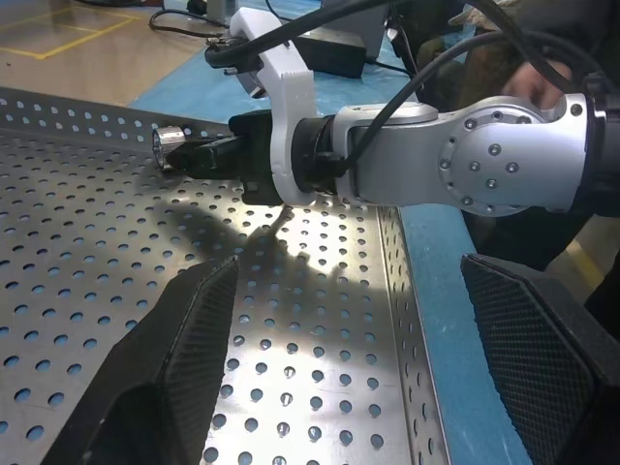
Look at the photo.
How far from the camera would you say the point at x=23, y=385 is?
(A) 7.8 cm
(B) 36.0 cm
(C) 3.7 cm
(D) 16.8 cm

(D)

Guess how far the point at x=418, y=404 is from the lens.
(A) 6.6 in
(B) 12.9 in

(A)

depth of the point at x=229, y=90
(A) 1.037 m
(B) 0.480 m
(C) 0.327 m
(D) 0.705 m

(B)

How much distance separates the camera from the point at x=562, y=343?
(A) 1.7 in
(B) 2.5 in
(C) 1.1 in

(B)

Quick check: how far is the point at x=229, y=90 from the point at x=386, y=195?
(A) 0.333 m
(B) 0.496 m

(A)

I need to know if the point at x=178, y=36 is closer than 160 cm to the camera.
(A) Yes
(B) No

(A)

